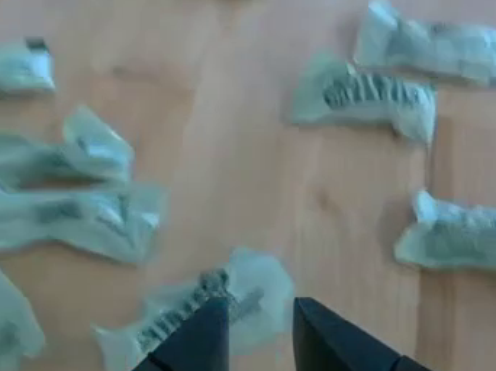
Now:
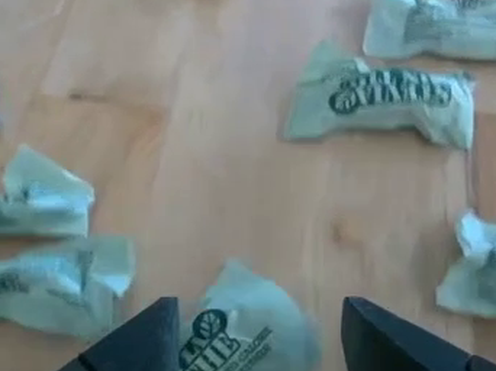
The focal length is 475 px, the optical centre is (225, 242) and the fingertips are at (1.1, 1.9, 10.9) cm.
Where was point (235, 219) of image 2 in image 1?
[243, 180]
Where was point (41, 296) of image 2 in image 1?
[92, 224]
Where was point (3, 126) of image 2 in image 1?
[57, 90]
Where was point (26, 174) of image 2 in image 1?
[81, 129]
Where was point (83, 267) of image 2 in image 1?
[123, 207]
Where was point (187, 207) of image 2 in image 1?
[206, 168]
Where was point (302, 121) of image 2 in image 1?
[301, 108]
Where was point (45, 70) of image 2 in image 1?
[93, 48]
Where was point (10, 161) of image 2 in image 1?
[67, 118]
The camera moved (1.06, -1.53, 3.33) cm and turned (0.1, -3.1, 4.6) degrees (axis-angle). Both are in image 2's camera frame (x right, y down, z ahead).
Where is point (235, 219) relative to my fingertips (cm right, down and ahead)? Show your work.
Same point in image 1: (243, 180)
Lens distortion: small
With the camera's turn undone = (243, 180) rotated by (-0.1, 3.1, -4.6) degrees = (264, 178)
Shift in y = 178 - 219 = -41 px
Pixels from centre = 178 - 242 = -64 px
Depth = (focal length · move down - pixels from centre · move ahead) / shift = (475 · (-1.53) - (-64) · 3.33) / (-41) = (-726.75 - (-213.12)) / (-41) = -513.63 / (-41) = 12.5 cm
Right of the camera = (x - centre x) · depth / focal length = (235 - 225) · 12.5 / 475 = 0.3 cm
Down from the camera = (y - centre y) · depth / focal length = (219 - 242) · 12.5 / 475 = -0.6 cm
From the fingertips = (right, down, depth) - fingertips = (0.3, -0.6, 12.5) - (1.1, 1.9, 10.9) = (-0.8, -2.5, 1.6) cm
Would the fingertips close on that exact spot? no
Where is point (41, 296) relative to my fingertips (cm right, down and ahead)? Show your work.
Same point in image 1: (92, 224)
Lens distortion: small
With the camera's turn undone = (92, 224) rotated by (-0.1, 3.1, -4.6) degrees = (118, 235)
Shift in x = 118 - 41 = 77 px
Pixels from centre = 118 - 225 = -107 px
Depth = (focal length · move right - pixels from centre · move ahead) / shift = (475 · 1.06 - (-107) · 3.33) / 77 = (503.5 - (-356.31)) / 77 = 859.81 / 77 = 11.2 cm
Right of the camera = (x - centre x) · depth / focal length = (41 - 225) · 11.2 / 475 = -4.3 cm
Down from the camera = (y - centre y) · depth / focal length = (296 - 242) · 11.2 / 475 = 1.3 cm
From the fingertips = (right, down, depth) - fingertips = (-4.3, 1.3, 11.2) - (1.1, 1.9, 10.9) = (-5.4, -0.6, 0.3) cm
Would the fingertips close on that exact spot? no
